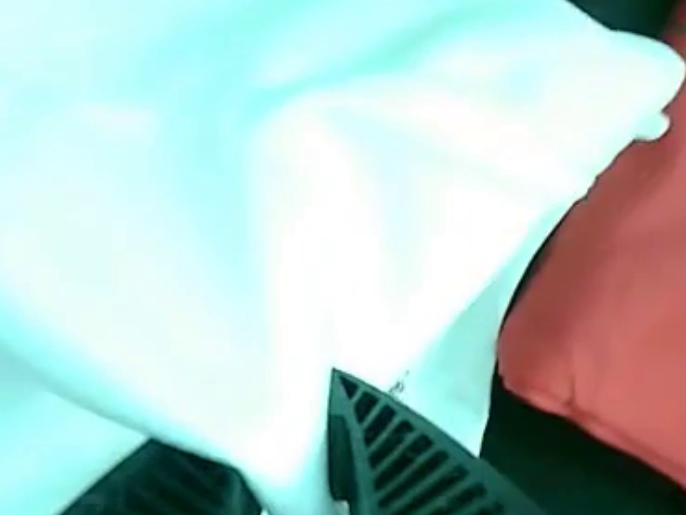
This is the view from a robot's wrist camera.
**Please tell me the depth of the spot at (179, 478) as seen from the camera. In centimetres, please. Answer in JSON.**
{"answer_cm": 10.4}

**Please tell me the depth of the spot at (660, 227) as seen from the camera. In centimetres, please. Answer in JSON.**
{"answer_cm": 20.3}

**Please tell me the depth of the spot at (636, 292) as seen from the camera. In centimetres, please. Answer in JSON.**
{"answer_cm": 19.8}

**Please tell me the depth of the spot at (540, 456) as seen from the camera. In centimetres, please. Answer in JSON.**
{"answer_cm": 22.3}

